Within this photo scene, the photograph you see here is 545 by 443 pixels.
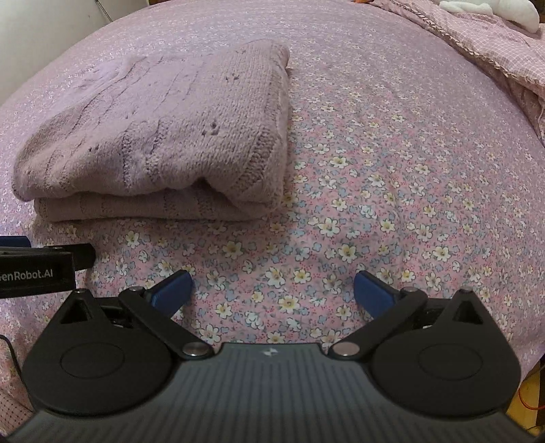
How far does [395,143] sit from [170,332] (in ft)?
0.716

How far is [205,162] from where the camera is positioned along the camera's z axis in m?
0.116

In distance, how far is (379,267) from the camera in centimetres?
14.6

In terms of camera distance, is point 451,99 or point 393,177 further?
point 451,99

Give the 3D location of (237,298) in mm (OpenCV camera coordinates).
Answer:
(-22, 44, 138)

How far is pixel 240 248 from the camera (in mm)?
153

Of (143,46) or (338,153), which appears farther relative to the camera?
(143,46)

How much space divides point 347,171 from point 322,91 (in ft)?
0.372

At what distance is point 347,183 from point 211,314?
0.125 metres

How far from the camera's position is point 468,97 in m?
0.289

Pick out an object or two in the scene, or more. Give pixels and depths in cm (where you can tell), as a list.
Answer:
- pink blanket (493, 55)
- pink sheet (391, 143): 20.0 cm

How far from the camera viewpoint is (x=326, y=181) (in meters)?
0.176

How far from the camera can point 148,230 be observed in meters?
0.156

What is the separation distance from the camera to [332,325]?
0.131 metres

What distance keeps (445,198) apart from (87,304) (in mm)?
230

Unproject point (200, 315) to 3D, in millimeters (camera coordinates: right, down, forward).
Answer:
(-43, 53, 132)

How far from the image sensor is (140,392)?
39 millimetres

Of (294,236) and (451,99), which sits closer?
(294,236)
